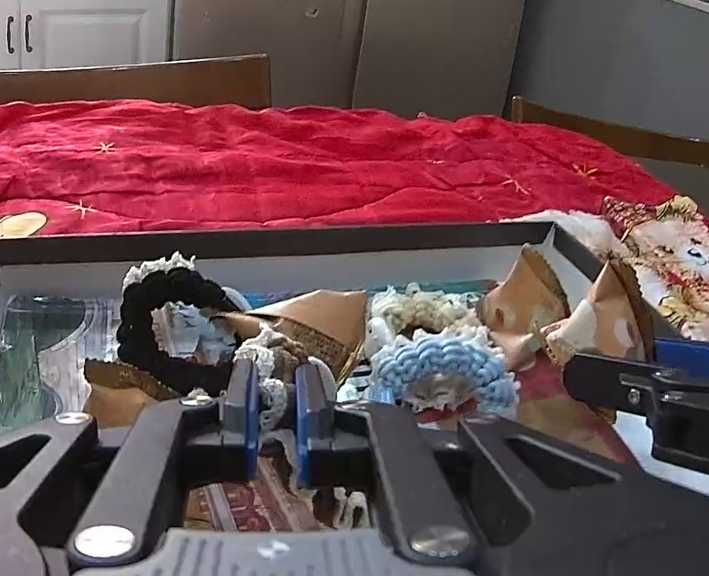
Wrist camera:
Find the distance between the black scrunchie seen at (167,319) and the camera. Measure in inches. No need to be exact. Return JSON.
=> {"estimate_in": 9}
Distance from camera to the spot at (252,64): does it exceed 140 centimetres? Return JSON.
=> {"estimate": false}
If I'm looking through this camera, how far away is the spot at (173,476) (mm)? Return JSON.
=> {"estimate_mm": 77}
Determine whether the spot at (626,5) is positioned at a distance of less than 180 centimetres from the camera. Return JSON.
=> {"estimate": true}
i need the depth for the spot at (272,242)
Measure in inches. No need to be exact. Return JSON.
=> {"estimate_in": 11}
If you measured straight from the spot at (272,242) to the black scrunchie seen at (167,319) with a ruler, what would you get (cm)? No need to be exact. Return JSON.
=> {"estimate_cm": 7}
